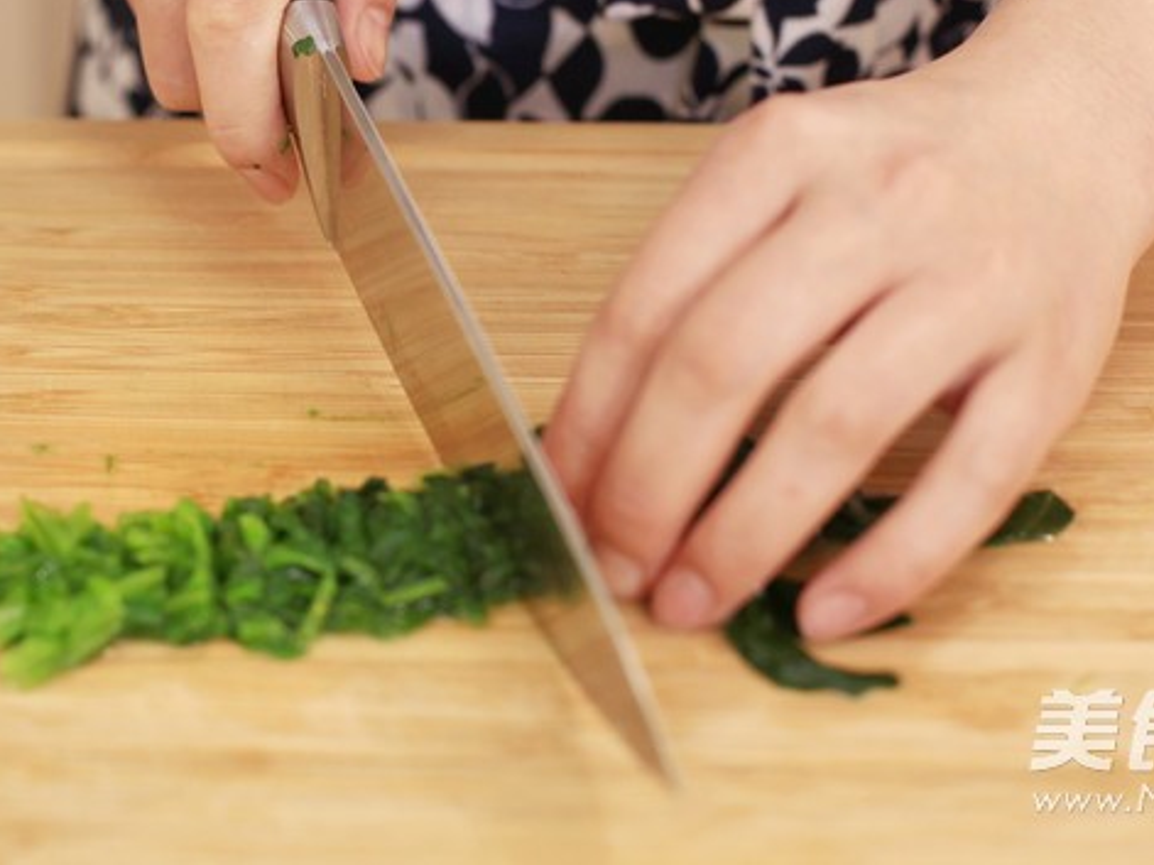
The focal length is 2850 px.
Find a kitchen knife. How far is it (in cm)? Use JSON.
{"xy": [447, 356], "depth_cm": 58.3}
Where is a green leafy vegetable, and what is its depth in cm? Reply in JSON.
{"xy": [280, 577], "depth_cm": 55.8}
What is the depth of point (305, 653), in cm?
54.9
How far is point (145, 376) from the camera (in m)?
0.63
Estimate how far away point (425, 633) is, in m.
0.56
